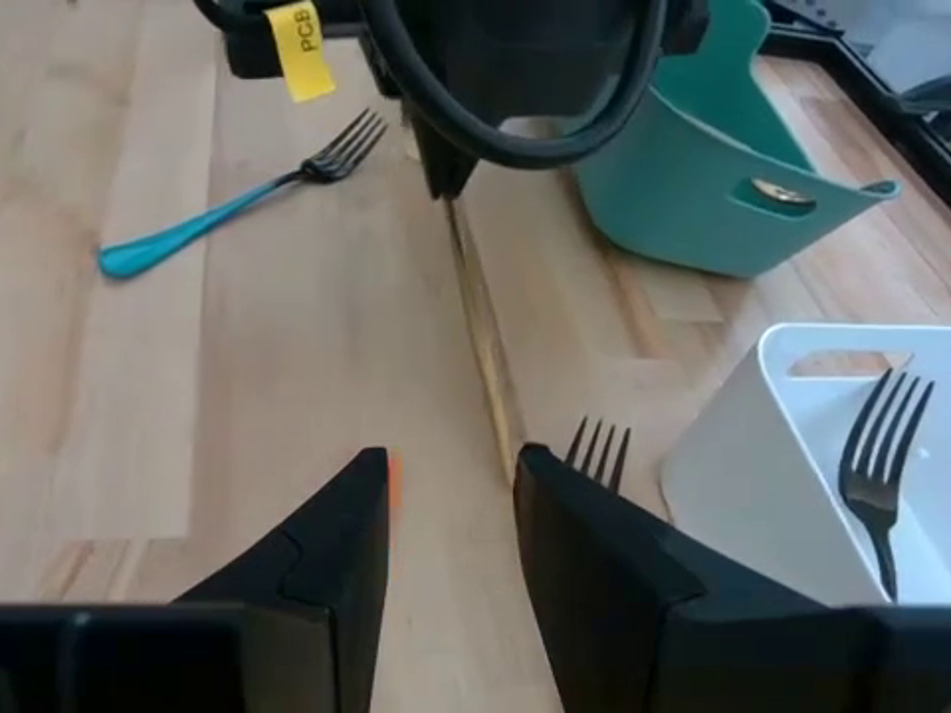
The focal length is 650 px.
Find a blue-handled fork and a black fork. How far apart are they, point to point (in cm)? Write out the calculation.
Blue-handled fork: pixel (131, 258), depth ~ 28.9 cm
Black fork: pixel (880, 438), depth ~ 27.0 cm
Gap across the image ~ 33.4 cm
Depth gap = 28.9 - 27.0 = 1.9 cm
Total distance = sqrt(gap across the image**2 + depth gap**2) = sqrt(33.4**2 + 1.9**2) = 33.5 cm
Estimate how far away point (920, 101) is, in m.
0.51
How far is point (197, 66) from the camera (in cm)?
39.0
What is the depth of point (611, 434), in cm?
28.8
